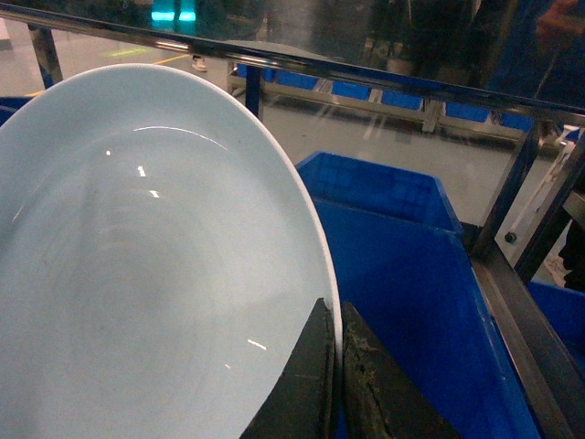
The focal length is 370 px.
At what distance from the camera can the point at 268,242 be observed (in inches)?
4.51

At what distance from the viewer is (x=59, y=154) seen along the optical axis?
5.58 inches

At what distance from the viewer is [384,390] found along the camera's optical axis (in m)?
0.068

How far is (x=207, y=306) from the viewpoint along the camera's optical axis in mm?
123

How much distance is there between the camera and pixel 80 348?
0.135m

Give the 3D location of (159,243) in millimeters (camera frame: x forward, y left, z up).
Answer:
(132, 49, -6)

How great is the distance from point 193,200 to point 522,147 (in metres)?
0.919

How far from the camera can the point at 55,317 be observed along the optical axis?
13.9 centimetres

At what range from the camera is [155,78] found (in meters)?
0.119

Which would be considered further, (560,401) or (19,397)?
(560,401)

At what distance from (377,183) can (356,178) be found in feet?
0.193

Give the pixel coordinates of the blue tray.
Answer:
[411, 311]

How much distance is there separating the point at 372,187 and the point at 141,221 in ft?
2.905

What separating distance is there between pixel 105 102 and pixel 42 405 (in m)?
0.110

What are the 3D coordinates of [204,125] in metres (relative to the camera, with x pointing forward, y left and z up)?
(0.123, 0.031, 0.034)

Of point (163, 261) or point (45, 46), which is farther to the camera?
point (45, 46)

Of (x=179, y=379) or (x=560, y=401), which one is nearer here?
(x=179, y=379)

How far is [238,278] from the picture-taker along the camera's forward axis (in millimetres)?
120
